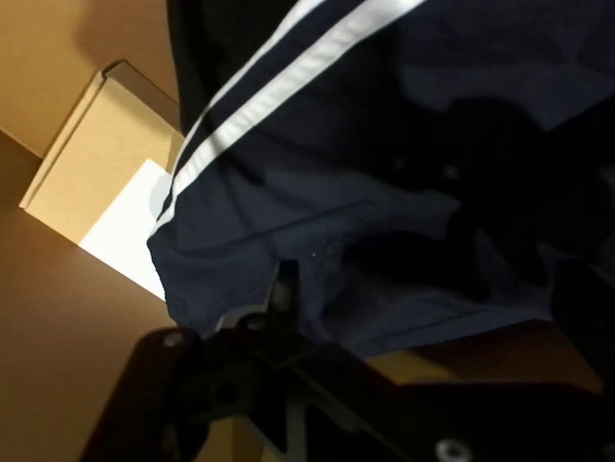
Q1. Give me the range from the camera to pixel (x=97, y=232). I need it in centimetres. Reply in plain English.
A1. In camera coordinates, pixel (x=97, y=232) has a depth of 39.3 centimetres.

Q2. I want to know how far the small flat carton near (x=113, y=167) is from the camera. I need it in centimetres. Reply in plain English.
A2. Seen from the camera, the small flat carton near (x=113, y=167) lies at a depth of 34.7 centimetres.

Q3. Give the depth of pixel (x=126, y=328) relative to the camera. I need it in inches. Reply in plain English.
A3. In camera coordinates, pixel (x=126, y=328) has a depth of 15.4 inches.

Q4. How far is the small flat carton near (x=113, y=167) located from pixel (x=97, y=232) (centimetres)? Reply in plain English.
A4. The real-world distance between the small flat carton near (x=113, y=167) and pixel (x=97, y=232) is approximately 7.3 centimetres.

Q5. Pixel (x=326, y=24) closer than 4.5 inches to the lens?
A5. No.

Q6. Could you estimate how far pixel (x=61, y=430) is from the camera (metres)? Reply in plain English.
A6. Pixel (x=61, y=430) sits 0.311 metres from the camera.

